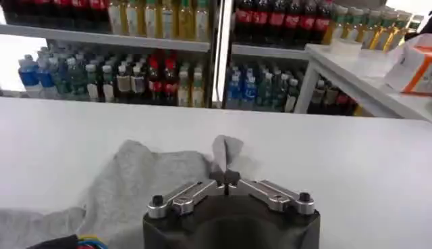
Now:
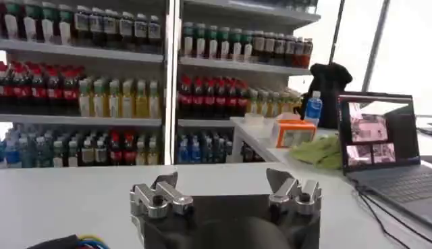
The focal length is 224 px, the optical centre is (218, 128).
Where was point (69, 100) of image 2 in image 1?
[97, 10]
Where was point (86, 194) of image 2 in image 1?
[85, 162]
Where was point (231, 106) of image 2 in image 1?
[306, 29]
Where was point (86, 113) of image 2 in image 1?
[117, 29]
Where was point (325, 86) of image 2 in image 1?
out of view
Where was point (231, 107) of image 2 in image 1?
[305, 31]
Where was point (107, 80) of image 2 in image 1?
out of view
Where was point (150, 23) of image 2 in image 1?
out of view
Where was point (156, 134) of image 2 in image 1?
[203, 63]
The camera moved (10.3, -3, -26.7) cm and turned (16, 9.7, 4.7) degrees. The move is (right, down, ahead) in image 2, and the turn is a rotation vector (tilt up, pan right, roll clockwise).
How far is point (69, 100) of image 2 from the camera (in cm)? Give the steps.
Match in image 1: (97, 10)
Lens distortion: small
Without the rotation = (97, 10) rotated by (-16, -9.7, -4.7) degrees = (51, 84)
Disparity in x = 51 - 69 = -18 px
Pixels from centre = 51 - 218 = -167 px
Depth = (focal length · move right - pixels from centre · move ahead) / disparity = (224 · 10.3 - (-167) · (-26.7)) / (-18) = (2307.2 - 4458.9) / (-18) = -2151.7 / (-18) = 119.5 cm
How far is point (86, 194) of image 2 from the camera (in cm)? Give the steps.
Match in image 1: (85, 162)
Lens distortion: small
Without the rotation = (85, 162) rotated by (-16, -9.7, -4.7) degrees = (16, 257)
Disparity in x = 16 - 86 = -70 px
Pixels from centre = 16 - 218 = -202 px
Depth = (focal length · move right - pixels from centre · move ahead) / disparity = (224 · 10.3 - (-202) · (-26.7)) / (-70) = (2307.2 - 5393.4) / (-70) = -3086.2 / (-70) = 44.1 cm
